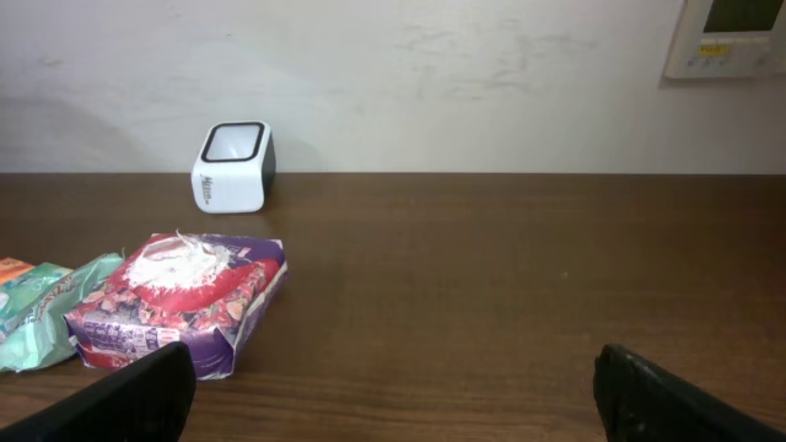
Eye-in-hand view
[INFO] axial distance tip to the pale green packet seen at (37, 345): 0.15 m
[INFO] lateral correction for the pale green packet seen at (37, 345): left
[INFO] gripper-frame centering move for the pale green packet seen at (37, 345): 0.25 m left / 0.13 m down
